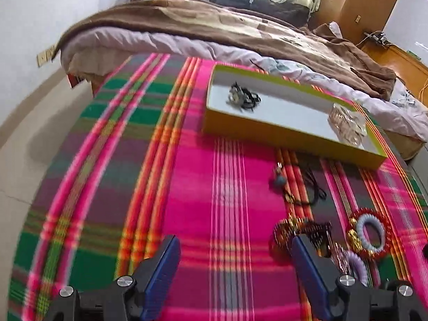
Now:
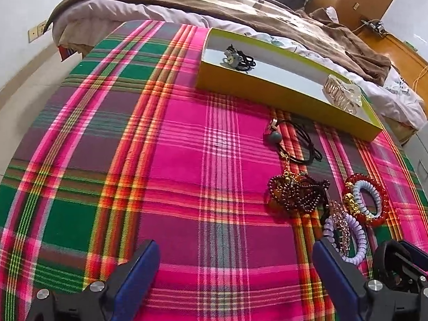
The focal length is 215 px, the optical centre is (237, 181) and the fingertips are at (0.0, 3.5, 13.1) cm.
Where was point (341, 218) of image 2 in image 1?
[342, 258]
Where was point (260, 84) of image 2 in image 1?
[265, 127]
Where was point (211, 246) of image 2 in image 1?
[221, 291]
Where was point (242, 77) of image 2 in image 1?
[247, 121]
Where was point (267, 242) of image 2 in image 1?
[272, 285]
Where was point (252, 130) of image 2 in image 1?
[258, 175]
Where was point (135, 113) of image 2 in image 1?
[146, 163]
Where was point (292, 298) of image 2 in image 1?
out of view
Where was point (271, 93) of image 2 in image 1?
[276, 134]
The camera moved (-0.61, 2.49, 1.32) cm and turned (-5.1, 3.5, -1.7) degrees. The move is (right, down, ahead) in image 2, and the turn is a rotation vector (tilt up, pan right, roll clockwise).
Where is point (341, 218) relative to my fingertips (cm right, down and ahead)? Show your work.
Same point in image 1: (342, 258)
Lens distortion: too large to triangulate
Depth by eye ≈ 15.9 cm
Right of the camera ≈ 8.4 cm
Down from the camera ≈ 3.0 cm
From the fingertips = (right, down, depth) - fingertips = (8.4, 3.0, 15.9) - (0.0, 3.5, 13.1) = (8.4, -0.5, 2.8) cm
If I closed now, would that point be between the fingertips? no
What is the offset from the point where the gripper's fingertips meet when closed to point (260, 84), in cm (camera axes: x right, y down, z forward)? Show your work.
Same point in image 1: (265, 127)
Lens distortion: too large to triangulate
Depth by eye ≈ 21.6 cm
Right of the camera ≈ 2.5 cm
Down from the camera ≈ -10.6 cm
From the fingertips = (right, down, depth) - fingertips = (2.5, -10.6, 21.6) - (0.0, 3.5, 13.1) = (2.5, -14.1, 8.5) cm
If I closed now, would that point be between the fingertips? no
